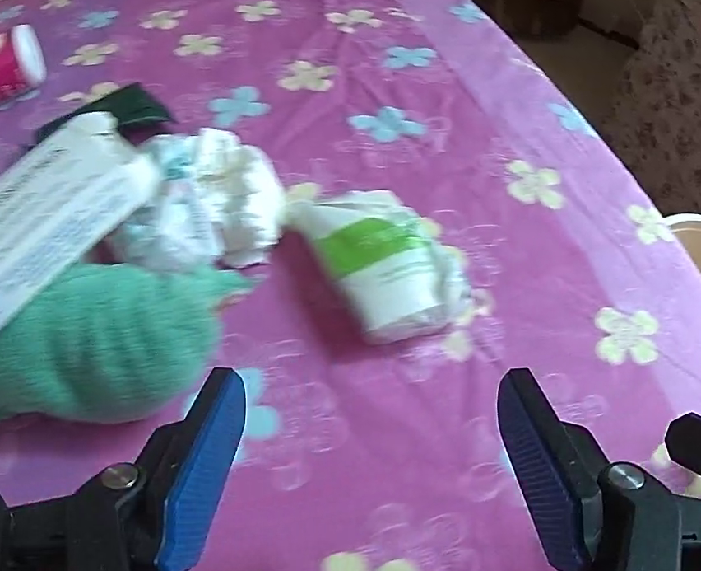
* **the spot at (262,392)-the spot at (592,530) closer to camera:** The spot at (592,530).
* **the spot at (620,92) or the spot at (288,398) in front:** The spot at (288,398).
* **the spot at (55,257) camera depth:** 14.9 centimeters.
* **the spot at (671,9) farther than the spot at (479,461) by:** 47.8 centimeters.
